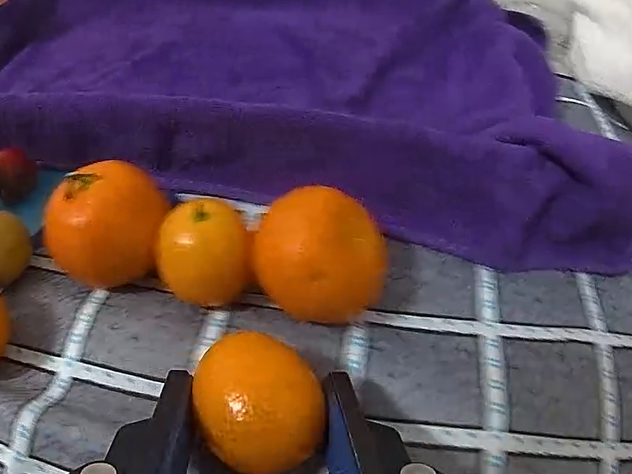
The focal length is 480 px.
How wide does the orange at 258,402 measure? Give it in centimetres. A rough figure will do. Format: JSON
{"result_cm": 3}
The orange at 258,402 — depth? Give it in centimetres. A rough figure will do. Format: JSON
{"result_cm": 10}
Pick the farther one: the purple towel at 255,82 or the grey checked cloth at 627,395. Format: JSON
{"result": "purple towel"}
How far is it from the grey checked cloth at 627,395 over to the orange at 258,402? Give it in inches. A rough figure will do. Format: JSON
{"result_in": 5}
